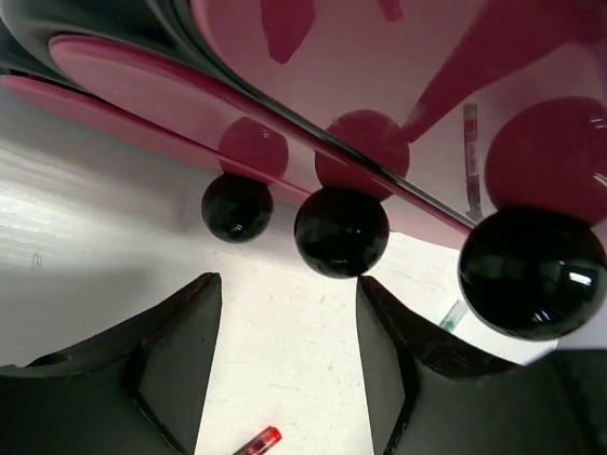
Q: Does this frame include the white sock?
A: no
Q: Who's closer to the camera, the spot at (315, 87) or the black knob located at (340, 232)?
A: the spot at (315, 87)
